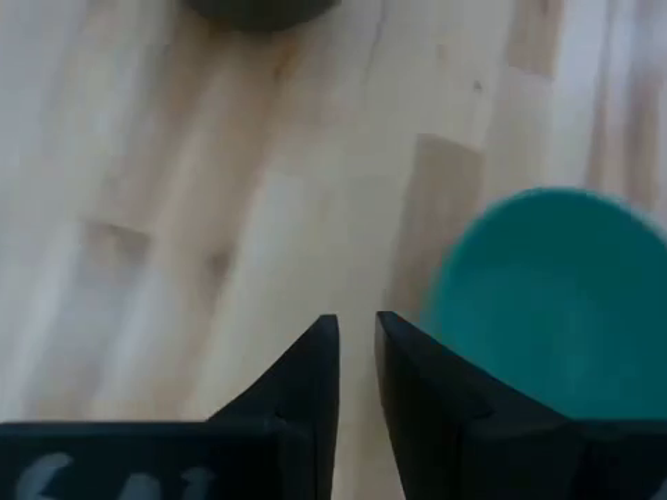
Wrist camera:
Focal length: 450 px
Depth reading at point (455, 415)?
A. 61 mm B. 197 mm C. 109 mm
A
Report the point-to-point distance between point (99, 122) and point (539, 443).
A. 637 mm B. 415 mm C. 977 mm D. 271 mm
D
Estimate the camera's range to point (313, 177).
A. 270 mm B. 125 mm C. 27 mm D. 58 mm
A
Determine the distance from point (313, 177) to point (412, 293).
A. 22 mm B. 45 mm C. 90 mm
C
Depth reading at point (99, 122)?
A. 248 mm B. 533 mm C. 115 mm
A
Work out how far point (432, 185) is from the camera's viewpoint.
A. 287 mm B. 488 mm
A
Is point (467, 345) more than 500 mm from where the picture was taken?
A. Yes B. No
B
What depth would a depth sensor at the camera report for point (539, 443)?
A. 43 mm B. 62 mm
A
